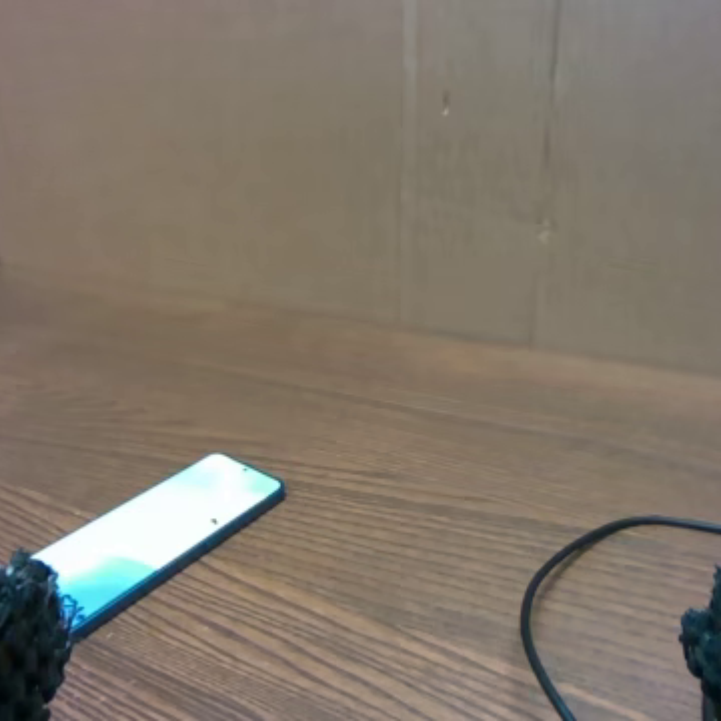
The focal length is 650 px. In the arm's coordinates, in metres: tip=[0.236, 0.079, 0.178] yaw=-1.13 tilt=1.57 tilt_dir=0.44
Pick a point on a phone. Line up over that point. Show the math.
Phone: at (167, 527)
Where the gripper would land: below the image
Error right in the image ≈ -0.142 m
Error up in the image ≈ 0.244 m
Image right, in the arm's axes = (cos(yaw), sin(yaw)) = (cos(-1.13), sin(-1.13)) = (0.427, -0.904)
Image up, in the arm's axes = (-sin(yaw), cos(yaw)) = (0.904, 0.427)
Move = error right · image right + error up · image up = -0.142 · (0.427, -0.904) + 0.244 · (0.904, 0.427) = (0.160, 0.233) m
Target = tip + move = (0.236, 0.079) + (0.160, 0.233) = (0.396, 0.312) m
Length of the move = √(0.160² + 0.233²) = 0.283 m
Lined up to begin with (within 0.02 m)? 0.283 ≥ 0.02, so no
